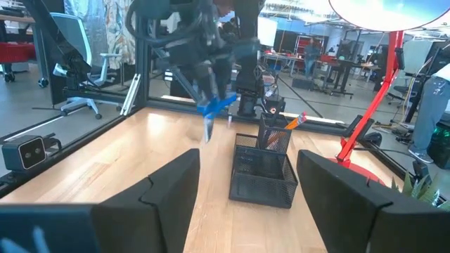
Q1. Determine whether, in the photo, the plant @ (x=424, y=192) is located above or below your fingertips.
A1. below

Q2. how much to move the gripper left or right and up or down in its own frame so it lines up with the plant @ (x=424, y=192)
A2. right 22.5 cm / down 11.2 cm

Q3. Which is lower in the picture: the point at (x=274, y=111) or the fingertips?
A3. the fingertips

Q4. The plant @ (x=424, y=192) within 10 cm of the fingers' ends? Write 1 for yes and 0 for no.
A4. 0

